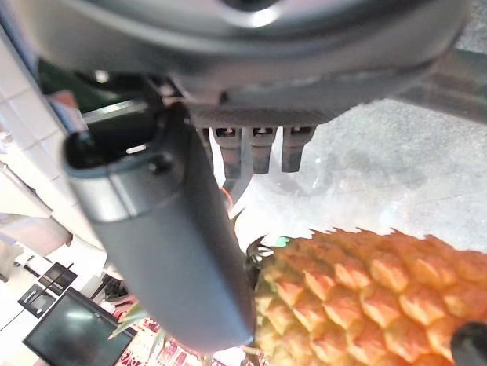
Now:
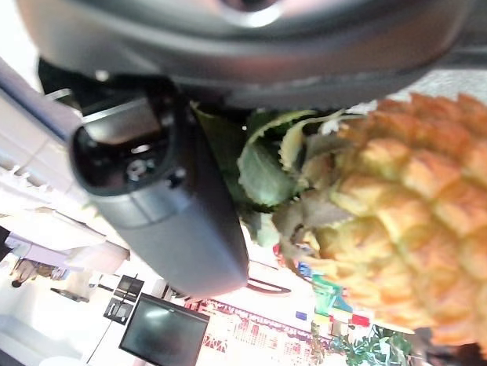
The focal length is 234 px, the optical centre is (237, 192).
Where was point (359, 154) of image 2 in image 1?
moved
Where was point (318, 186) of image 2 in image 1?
moved
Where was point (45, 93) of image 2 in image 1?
on the gripper
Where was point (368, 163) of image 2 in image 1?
moved
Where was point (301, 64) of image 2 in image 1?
on the gripper
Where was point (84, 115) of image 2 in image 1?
on the gripper
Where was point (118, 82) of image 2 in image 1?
on the gripper
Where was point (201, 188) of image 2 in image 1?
on the gripper
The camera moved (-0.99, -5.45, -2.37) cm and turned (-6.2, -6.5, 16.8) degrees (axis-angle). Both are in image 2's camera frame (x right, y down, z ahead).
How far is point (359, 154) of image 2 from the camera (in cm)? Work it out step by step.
In image 1: it moved, so can't triangulate
Depth ≈ 8.6 cm
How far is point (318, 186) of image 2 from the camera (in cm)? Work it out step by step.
In image 1: it moved, so can't triangulate
Depth ≈ 9.2 cm
